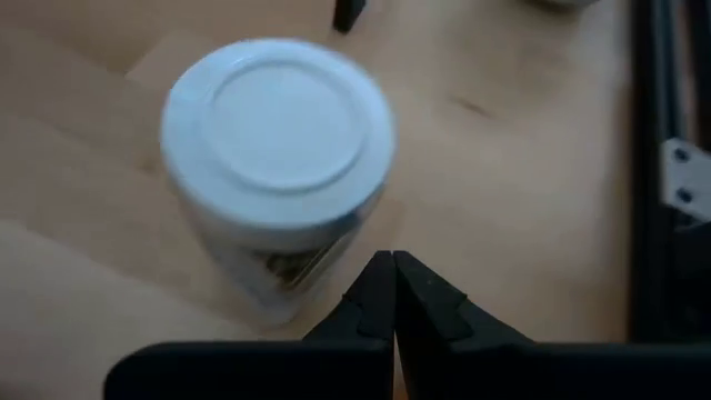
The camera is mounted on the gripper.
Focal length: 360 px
### What is the distance between the camera and the white-lidded jar at [278, 145]? Roughly is fine.
81 mm

### Who is nearer to the camera, the spot at pixel [599, 32] or the spot at pixel [124, 322]?
the spot at pixel [124, 322]

### Camera-to-spot at pixel [251, 215] range? Roughly is fine.
75 mm

### Please compare the spot at pixel [599, 276] and the spot at pixel [616, 168] and say which is nearer to the camera.
the spot at pixel [599, 276]

### Please estimate how far the spot at pixel [124, 322] lies from the white-lidded jar at [278, 145]. Roughly is fine.
116 mm

### I'd like the distance from the camera to the spot at pixel [582, 189]. Roughly is fine.
221 mm

### How far into the scene is the spot at pixel [457, 313], counting from the camera? Roughly is fine.
66 mm

